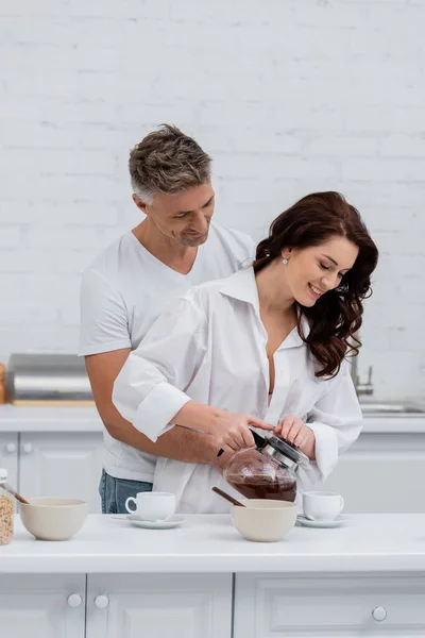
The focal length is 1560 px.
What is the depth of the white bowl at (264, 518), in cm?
317.2
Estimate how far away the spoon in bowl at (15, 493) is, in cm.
302.8
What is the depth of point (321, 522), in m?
3.49
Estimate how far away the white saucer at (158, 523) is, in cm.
337.2
